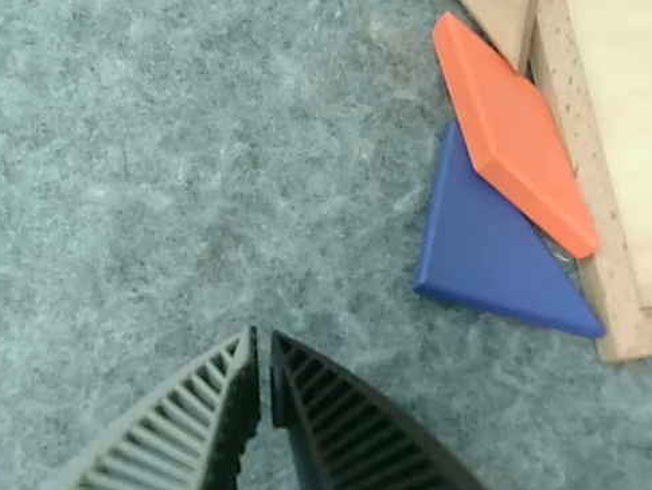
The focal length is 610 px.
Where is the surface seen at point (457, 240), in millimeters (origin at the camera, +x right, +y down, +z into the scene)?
(31, -1, 143)

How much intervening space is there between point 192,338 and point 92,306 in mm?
24

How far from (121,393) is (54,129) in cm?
6.4

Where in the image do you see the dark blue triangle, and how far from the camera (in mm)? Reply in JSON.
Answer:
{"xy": [488, 248], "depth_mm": 144}

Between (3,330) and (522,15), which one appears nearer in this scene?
(3,330)

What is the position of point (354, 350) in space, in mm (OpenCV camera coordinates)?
(7, 25, 143)

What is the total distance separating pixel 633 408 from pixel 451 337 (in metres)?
0.05

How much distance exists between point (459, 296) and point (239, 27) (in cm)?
8.6

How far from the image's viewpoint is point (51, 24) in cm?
15.1

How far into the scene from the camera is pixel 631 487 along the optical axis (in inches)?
5.70

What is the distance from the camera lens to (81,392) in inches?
5.22

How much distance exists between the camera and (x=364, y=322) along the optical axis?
5.69 inches

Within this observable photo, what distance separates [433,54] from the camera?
0.523 ft

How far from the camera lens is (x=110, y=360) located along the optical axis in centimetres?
13.5

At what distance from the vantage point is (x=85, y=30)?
15.2 centimetres

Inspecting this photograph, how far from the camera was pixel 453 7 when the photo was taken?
162mm
